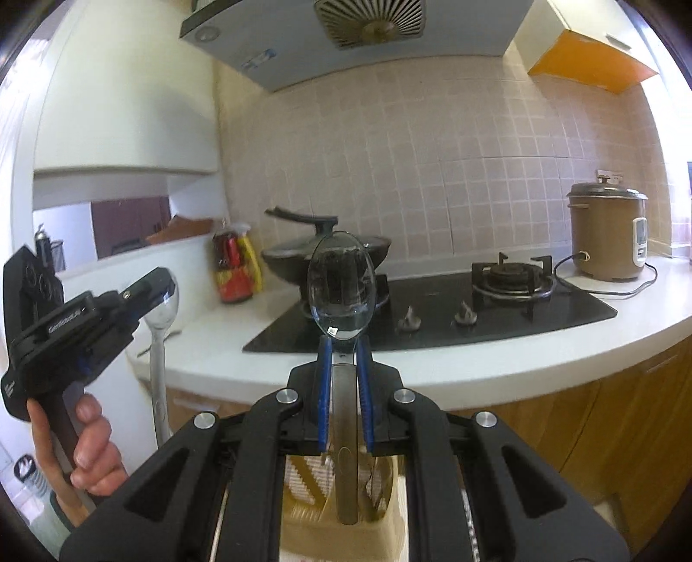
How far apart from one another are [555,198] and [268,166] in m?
1.033

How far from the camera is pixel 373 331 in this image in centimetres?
47.4

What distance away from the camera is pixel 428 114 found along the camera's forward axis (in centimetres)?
71.3

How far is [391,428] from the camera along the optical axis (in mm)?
73

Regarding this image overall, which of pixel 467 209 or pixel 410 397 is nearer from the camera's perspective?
pixel 410 397

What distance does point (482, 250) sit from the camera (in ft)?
2.584

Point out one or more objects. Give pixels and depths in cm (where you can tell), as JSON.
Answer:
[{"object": "steel spoon", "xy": [341, 288]}, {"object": "yellow slatted utensil basket", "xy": [303, 480], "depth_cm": 21.0}]

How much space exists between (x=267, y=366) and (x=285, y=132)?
2.643 ft

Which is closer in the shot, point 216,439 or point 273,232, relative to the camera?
point 216,439

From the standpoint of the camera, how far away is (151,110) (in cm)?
54.0

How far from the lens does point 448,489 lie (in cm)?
4.4

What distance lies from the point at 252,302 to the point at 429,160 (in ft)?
2.402

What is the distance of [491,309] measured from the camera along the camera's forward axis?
450mm

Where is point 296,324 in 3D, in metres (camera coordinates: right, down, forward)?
(-0.104, 0.093, 0.569)

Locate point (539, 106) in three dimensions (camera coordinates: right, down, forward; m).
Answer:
(0.683, -0.613, 0.589)

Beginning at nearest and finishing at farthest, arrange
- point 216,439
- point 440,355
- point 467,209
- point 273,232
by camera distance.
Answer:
point 216,439, point 440,355, point 467,209, point 273,232

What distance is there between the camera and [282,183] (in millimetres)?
891

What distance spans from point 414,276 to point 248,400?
59.3 centimetres
